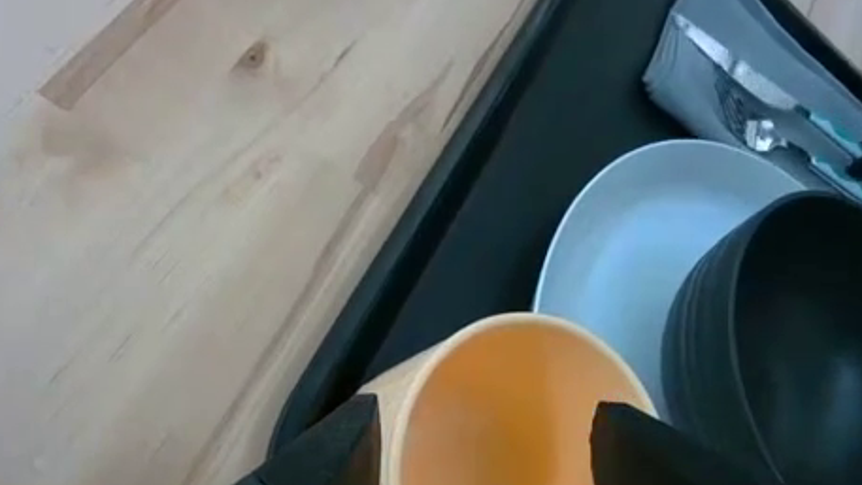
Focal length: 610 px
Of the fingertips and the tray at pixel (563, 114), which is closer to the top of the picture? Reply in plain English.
The tray at pixel (563, 114) is closer to the top edge than the fingertips.
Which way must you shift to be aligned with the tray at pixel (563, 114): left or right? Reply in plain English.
From what I can see, right.
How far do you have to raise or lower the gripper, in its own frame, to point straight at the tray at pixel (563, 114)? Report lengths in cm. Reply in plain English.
Offset is 4.6 cm up.
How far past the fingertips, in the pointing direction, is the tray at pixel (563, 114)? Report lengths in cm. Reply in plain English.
Approx. 24.1 cm.
